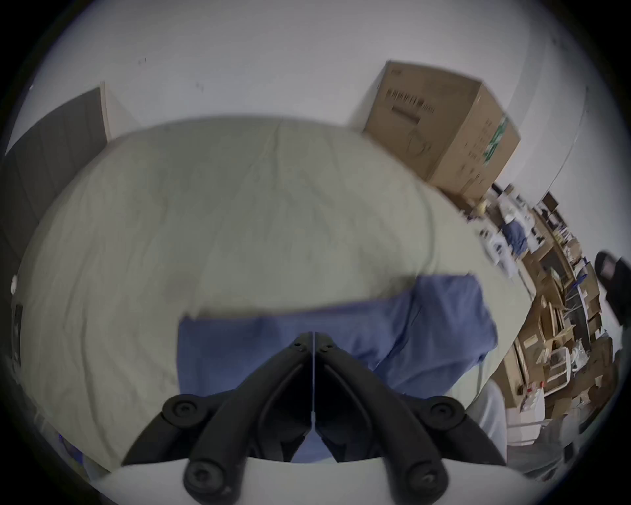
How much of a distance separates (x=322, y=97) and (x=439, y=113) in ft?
1.91

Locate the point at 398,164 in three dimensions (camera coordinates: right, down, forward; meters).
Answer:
(0.343, -0.369, 0.673)

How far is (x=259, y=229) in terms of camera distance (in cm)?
27.3

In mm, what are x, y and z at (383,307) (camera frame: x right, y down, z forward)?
(90, 72, 231)

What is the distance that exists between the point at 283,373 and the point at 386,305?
0.658ft

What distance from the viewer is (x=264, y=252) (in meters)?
0.25

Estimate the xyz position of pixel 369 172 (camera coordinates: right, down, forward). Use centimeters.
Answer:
(16.1, -24.4, 51.6)

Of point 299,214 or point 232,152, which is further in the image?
point 232,152

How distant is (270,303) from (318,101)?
101.5cm

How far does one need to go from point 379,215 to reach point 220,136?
1.860 ft

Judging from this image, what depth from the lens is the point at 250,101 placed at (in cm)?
67.7

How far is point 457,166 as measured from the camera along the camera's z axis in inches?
21.51

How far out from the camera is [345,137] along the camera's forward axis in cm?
73.9

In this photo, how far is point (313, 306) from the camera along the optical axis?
8.55 inches

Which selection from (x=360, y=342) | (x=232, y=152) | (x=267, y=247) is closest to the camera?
(x=360, y=342)

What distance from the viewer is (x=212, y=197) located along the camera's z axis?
0.30 metres

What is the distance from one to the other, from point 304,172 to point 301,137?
0.29 meters

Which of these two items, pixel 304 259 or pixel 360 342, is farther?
pixel 304 259

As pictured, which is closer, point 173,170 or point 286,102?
point 173,170

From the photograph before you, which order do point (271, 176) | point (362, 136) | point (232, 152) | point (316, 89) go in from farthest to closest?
point (362, 136) > point (316, 89) > point (232, 152) > point (271, 176)

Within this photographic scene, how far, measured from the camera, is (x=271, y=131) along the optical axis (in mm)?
589

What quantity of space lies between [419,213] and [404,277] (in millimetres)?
243

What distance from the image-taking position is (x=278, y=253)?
25.5cm
